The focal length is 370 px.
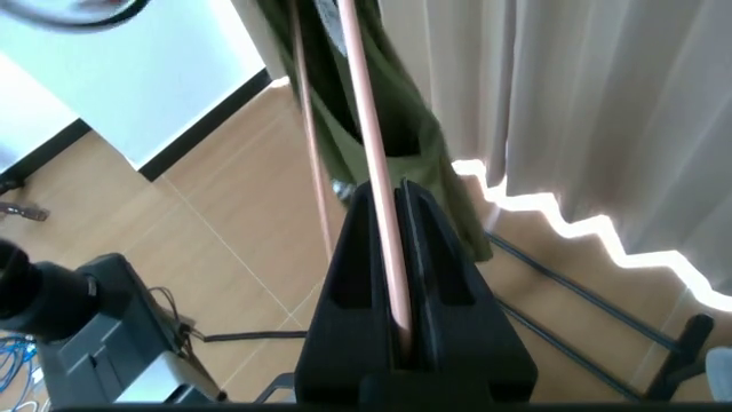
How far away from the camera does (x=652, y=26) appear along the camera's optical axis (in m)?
0.603

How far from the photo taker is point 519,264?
1032 mm

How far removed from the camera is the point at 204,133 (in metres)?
1.936

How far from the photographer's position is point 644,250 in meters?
0.951

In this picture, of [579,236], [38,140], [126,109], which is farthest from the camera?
[38,140]

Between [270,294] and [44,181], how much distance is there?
188.1 centimetres

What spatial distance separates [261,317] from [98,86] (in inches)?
47.65

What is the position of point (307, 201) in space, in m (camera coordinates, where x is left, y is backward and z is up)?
(0.233, -1.491, 0.024)

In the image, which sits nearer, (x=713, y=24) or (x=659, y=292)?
(x=713, y=24)

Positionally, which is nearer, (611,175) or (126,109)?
(611,175)

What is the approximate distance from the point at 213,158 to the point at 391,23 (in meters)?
1.205

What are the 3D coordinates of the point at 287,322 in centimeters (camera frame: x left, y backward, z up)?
(26.1, -125.1, -38.2)

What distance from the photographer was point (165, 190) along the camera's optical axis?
1.805 metres

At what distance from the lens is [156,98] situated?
1730 millimetres

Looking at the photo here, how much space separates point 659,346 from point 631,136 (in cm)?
48.3

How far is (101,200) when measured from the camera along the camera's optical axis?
192.6cm

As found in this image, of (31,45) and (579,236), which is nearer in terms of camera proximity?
(579,236)

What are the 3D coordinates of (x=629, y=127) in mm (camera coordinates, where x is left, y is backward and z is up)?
(-549, -771, 168)

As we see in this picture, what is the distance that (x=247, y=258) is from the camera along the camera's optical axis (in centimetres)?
144.4

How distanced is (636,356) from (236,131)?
5.808ft

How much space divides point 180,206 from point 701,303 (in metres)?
1.864

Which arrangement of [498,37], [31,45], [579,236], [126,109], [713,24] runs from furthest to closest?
[126,109] > [31,45] > [579,236] > [498,37] > [713,24]

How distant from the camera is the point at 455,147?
1195 millimetres
